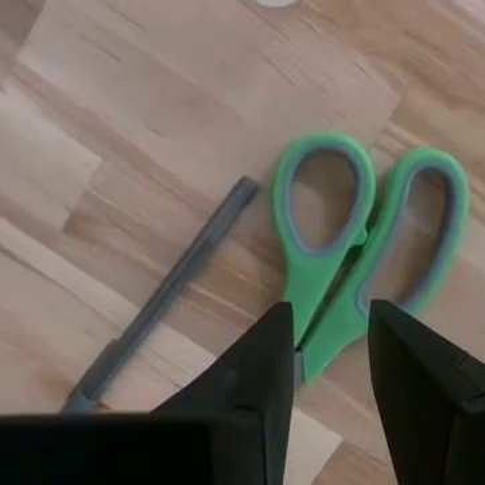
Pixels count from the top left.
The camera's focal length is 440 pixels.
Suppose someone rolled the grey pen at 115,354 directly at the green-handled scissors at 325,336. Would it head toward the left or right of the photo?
Right
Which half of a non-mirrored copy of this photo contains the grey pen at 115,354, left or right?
Left
